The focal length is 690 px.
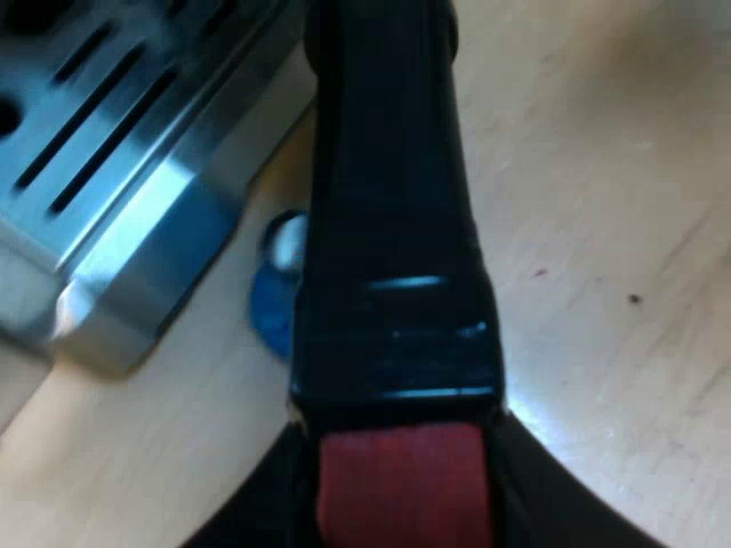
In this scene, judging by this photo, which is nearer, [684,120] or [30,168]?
[30,168]

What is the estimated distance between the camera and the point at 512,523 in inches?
3.17

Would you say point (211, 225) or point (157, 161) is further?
point (211, 225)

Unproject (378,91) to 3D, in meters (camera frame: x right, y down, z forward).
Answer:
(0.001, -0.030, 0.102)

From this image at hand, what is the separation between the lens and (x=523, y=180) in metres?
0.298

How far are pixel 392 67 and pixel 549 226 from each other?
200mm

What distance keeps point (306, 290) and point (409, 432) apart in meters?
0.022

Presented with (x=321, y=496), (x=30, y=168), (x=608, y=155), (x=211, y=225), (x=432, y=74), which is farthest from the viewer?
(x=608, y=155)

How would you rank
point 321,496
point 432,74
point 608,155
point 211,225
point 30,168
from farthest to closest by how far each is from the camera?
1. point 608,155
2. point 211,225
3. point 30,168
4. point 432,74
5. point 321,496

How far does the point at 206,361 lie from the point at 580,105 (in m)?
0.195

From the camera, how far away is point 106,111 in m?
0.242

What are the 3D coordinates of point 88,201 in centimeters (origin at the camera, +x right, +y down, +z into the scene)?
(-9.5, -3.0, 23.2)

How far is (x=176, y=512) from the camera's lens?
25.9cm

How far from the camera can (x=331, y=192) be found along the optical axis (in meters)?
0.094

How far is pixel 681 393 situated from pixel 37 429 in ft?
0.816

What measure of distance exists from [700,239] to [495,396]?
242 mm

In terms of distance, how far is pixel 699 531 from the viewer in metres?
0.256

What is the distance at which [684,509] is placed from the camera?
0.848ft

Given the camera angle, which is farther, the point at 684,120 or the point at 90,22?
the point at 684,120

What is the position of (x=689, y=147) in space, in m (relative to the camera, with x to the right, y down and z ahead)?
(0.136, -0.062, 0.302)

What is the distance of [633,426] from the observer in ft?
0.878

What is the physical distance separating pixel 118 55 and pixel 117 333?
0.326ft

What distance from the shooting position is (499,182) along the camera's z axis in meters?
0.298
